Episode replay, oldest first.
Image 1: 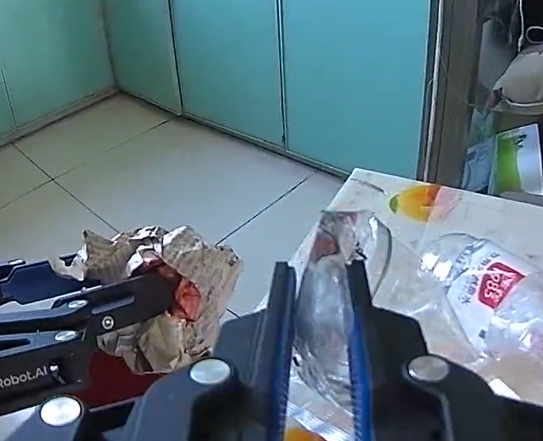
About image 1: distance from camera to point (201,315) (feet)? 0.7 feet
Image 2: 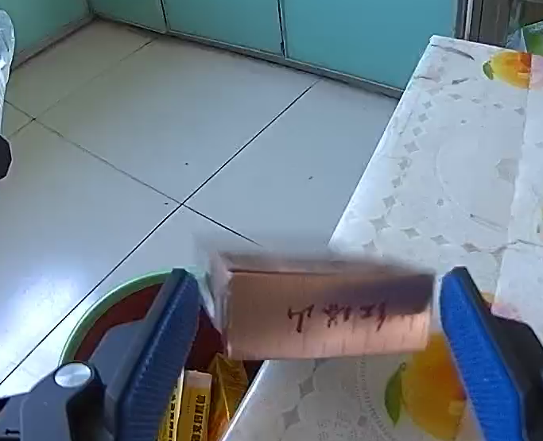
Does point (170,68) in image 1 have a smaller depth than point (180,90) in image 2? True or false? false
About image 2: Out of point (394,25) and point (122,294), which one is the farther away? point (394,25)
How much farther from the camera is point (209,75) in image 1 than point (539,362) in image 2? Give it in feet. 4.2 feet
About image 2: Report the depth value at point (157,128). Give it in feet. 3.5 feet
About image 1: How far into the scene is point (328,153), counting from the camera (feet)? 3.9 feet
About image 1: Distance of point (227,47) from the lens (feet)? 4.0 feet
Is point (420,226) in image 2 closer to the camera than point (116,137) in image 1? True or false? true
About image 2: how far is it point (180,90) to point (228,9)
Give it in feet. 0.8 feet
